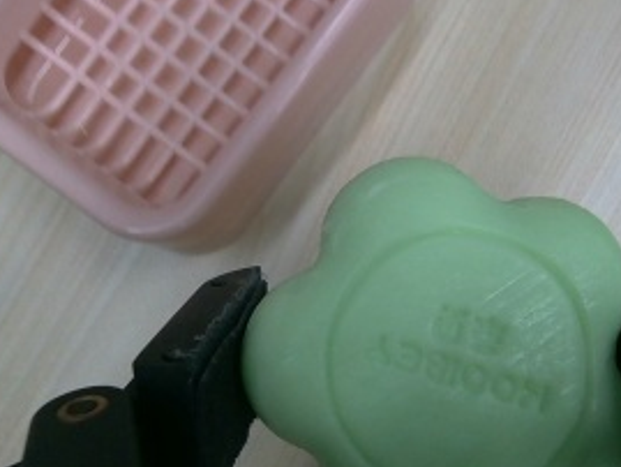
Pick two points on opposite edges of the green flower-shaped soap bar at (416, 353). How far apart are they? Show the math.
True span ≈ 5.7 cm
Opposite edges: (245, 353), (612, 353)
Apparent span = 612 - 245 = 367 px
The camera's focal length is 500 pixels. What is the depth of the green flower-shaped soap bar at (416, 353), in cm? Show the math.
Depth = focal length × true span / apparent span = 500 × 5.7 / 367 = 7.8 cm
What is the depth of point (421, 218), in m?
0.073
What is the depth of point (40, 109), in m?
0.142
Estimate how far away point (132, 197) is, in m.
0.135
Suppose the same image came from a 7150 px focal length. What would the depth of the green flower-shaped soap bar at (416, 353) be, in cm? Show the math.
Depth = focal length × true span / apparent span = 7150 × 5.7 / 367 = 111.0 cm
